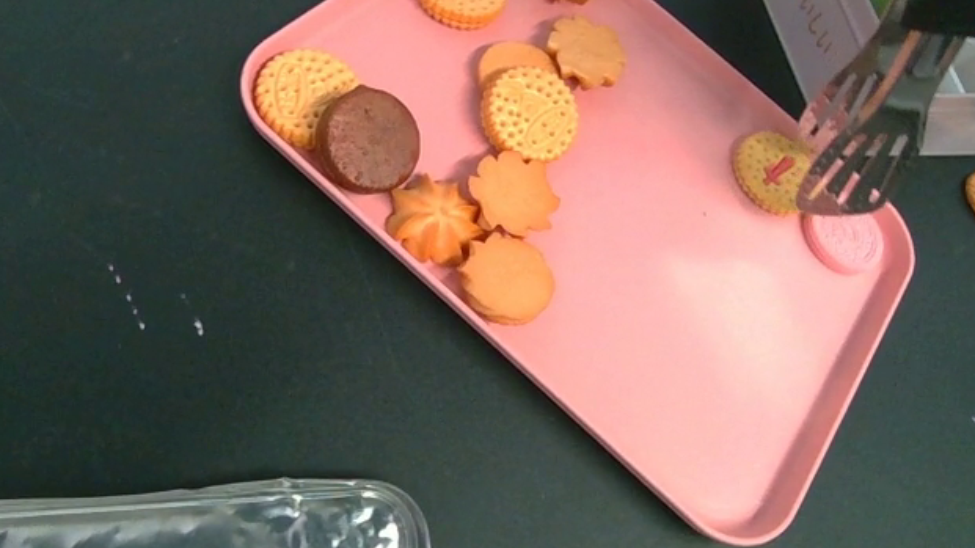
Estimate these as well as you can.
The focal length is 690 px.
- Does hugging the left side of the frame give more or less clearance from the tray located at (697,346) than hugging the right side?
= more
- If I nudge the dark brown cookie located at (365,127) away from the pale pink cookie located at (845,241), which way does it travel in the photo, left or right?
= left
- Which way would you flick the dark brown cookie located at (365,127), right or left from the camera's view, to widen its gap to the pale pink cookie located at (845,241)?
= left
